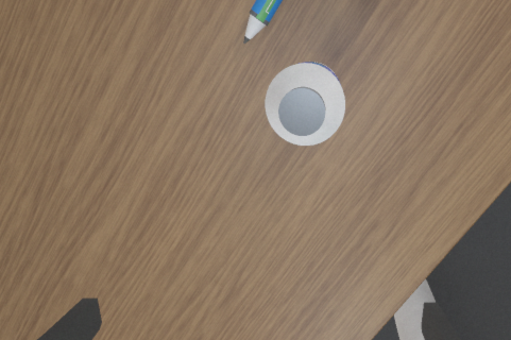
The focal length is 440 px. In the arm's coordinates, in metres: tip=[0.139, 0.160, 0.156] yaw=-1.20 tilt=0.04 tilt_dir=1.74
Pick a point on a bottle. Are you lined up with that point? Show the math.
Bottle: pixel (305, 103)
Spot straight below the gripper: (305, 143)
Offset right in the image ≈ 0.002 m
Offset up in the image ≈ 0.032 m
Image right, in the arm's axes = (cos(yaw), sin(yaw)) = (cos(-1.20), sin(-1.20)) = (0.362, -0.932)
Image up, in the arm's axes = (-sin(yaw), cos(yaw)) = (0.932, 0.362)
Move = offset right × image right + offset up × image up = 0.002 × (0.362, -0.932) + 0.032 × (0.932, 0.362) = (0.031, 0.010) m
New position = tip + move = (0.139, 0.160) + (0.031, 0.010) = (0.170, 0.170) m
Distance to move = √(0.031² + 0.010²) = 0.033 m
Lined up (within 0.02 m)? 0.033 ≥ 0.02, so no
